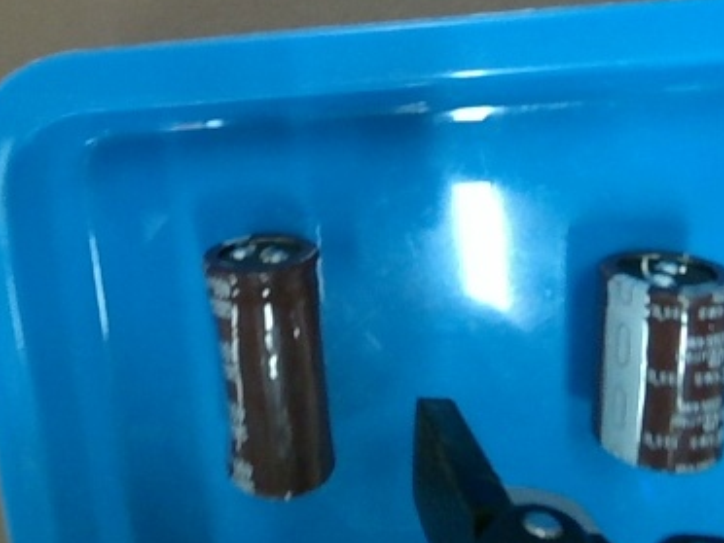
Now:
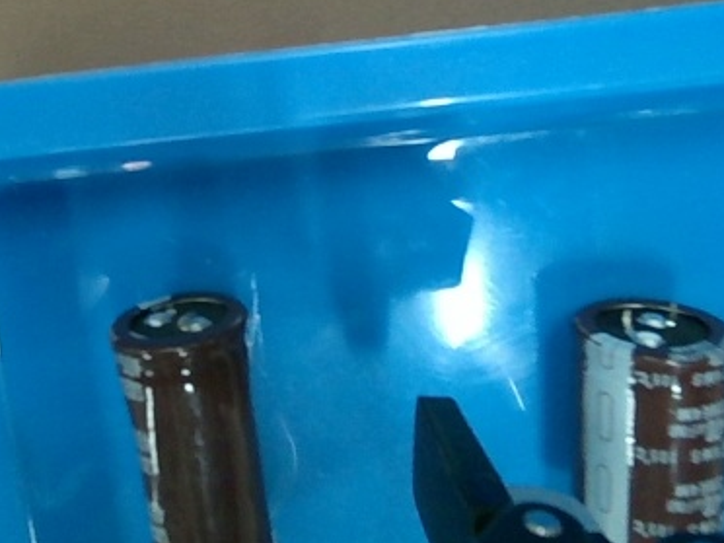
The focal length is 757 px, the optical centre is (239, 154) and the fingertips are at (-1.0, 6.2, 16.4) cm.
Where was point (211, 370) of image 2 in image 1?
[286, 296]
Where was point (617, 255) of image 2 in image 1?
[636, 211]
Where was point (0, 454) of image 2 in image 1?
[97, 364]
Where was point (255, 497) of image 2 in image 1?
[319, 404]
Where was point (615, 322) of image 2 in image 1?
[635, 267]
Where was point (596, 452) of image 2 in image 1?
[614, 376]
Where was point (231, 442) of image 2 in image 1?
[300, 358]
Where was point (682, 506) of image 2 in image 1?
[685, 422]
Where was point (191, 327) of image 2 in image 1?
[271, 259]
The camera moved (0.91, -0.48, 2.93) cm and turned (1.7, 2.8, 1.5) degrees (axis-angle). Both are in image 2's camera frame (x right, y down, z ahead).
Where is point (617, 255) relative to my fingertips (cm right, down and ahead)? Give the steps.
In image 1: (636, 211)
Lens distortion: small
With the camera's turn undone = (636, 211) rotated by (-1.7, -2.8, -1.5) degrees = (592, 222)
Parallax in y = 222 - 255 = -33 px
Pixels from centre = 222 - 154 = 68 px
Depth = (focal length × move down - pixels from centre × move ahead) / parallax = (757 × (-0.48) - 68 × 2.93) / (-33) = (-363.36 - 199.24) / (-33) = -562.6 / (-33) = 17.0 cm
Right of the camera = (x - centre x) × depth / focal length = (617 - 239) × 17.0 / 757 = 8.5 cm
Down from the camera = (y - centre y) × depth / focal length = (255 - 154) × 17.0 / 757 = 2.3 cm
Offset = (right, down, depth) - fingertips = (8.5, 2.3, 17.0) - (-1.0, 6.2, 16.4) = (9.5, -3.9, 0.6) cm
Between the fingers? no
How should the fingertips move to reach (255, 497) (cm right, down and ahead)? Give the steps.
In image 1: (319, 404)
Lens distortion: small
With the camera's turn undone = (319, 404) rotated by (-1.7, -2.8, -1.5) degrees = (289, 426)
Parallax in y = 426 - 497 = -71 px
Pixels from centre = 426 - 154 = 272 px
Depth = (focal length × move down - pixels from centre × move ahead) / parallax = (757 × (-0.48) - 272 × 2.93) / (-71) = (-363.36 - 796.96) / (-71) = -1160.32 / (-71) = 16.3 cm
Right of the camera = (x - centre x) × depth / focal length = (255 - 239) × 16.3 / 757 = 0.3 cm
Down from the camera = (y - centre y) × depth / focal length = (497 - 154) × 16.3 / 757 = 7.4 cm
Offset = (right, down, depth) - fingertips = (0.3, 7.4, 16.3) - (-1.0, 6.2, 16.4) = (1.3, 1.2, -0.1) cm
Between the fingers? maybe
